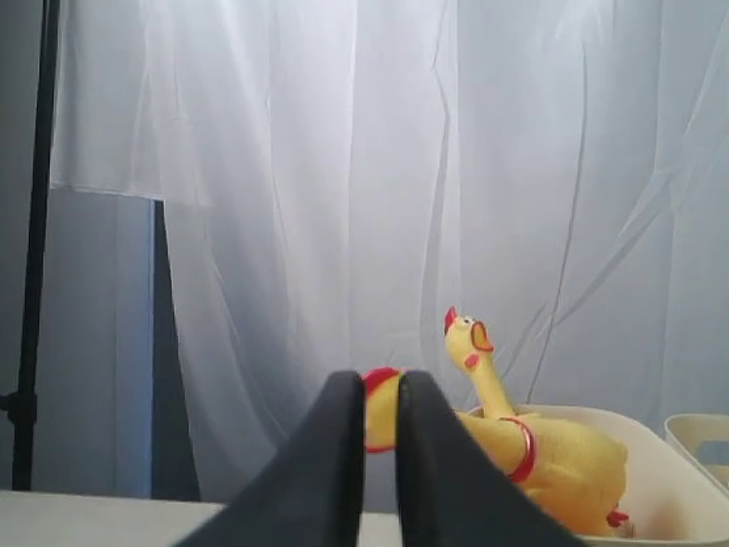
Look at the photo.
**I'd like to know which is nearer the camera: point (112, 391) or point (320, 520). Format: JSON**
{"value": "point (320, 520)"}

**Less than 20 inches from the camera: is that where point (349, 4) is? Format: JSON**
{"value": false}

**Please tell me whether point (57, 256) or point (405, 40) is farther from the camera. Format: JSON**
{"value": "point (57, 256)"}

